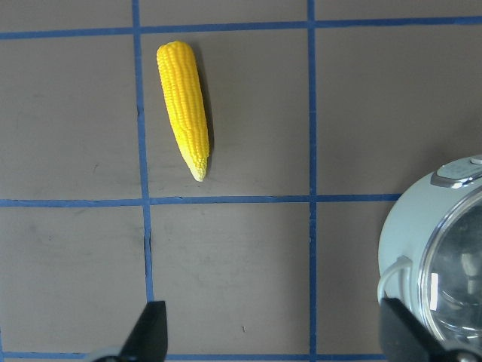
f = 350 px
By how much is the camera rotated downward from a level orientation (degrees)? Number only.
84
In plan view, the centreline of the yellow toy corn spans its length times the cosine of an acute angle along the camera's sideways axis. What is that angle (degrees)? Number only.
80
